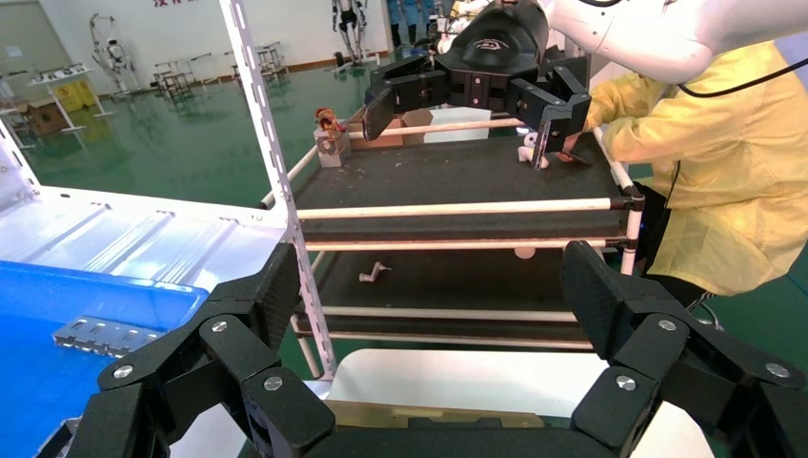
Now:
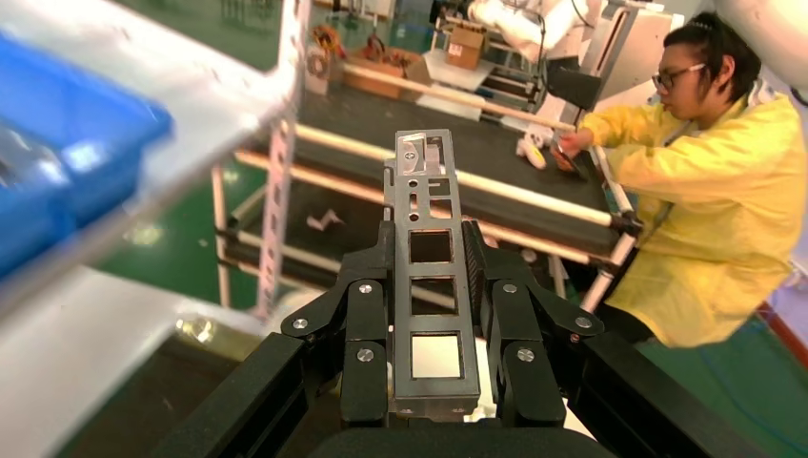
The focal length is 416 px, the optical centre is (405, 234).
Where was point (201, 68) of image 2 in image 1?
[227, 218]
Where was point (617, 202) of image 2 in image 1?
[619, 180]
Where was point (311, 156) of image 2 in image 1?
[340, 229]
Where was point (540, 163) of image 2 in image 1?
[542, 163]
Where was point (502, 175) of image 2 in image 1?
[507, 188]
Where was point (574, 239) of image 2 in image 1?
[585, 229]
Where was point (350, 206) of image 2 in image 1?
[389, 254]
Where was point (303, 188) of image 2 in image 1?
[346, 253]
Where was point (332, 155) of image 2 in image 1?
[355, 220]
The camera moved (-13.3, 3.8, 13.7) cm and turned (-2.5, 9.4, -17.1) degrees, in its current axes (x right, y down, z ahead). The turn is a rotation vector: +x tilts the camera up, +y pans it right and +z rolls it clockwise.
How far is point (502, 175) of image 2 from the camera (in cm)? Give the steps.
Same point in image 1: (507, 188)
Lens distortion: small
Without the rotation = (507, 188) rotated by (2.5, -9.4, 17.1) degrees = (449, 193)
Disparity in x = 449 - 502 = -53 px
Pixels from centre = 449 - 405 = 44 px
Depth = (focal length × move right - pixels from centre × move ahead) / disparity = (416 × (-13.3) - 44 × 13.7) / (-53) = (-5532.8 - 602.8) / (-53) = -6135.6 / (-53) = 115.8 cm
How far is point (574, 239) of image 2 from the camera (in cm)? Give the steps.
Same point in image 1: (585, 229)
Lens distortion: small
Without the rotation = (585, 229) rotated by (2.5, -9.4, 17.1) degrees = (506, 252)
Disparity in x = 506 - 574 = -68 px
Pixels from centre = 506 - 405 = 101 px
Depth = (focal length × move right - pixels from centre × move ahead) / disparity = (416 × (-13.3) - 101 × 13.7) / (-68) = (-5532.8 - 1383.7) / (-68) = -6916.5 / (-68) = 101.7 cm
